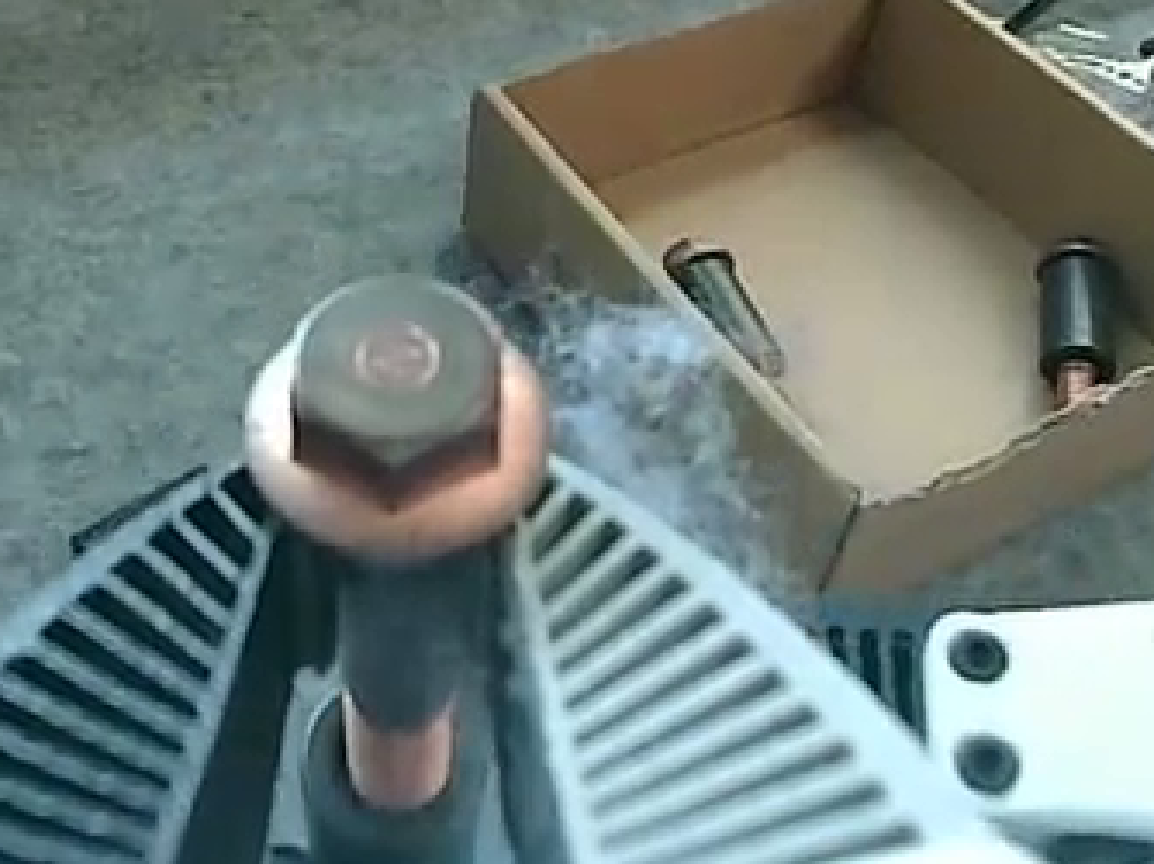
[INFO] the pinched bolt at (395, 368) width estimate: 15 millimetres
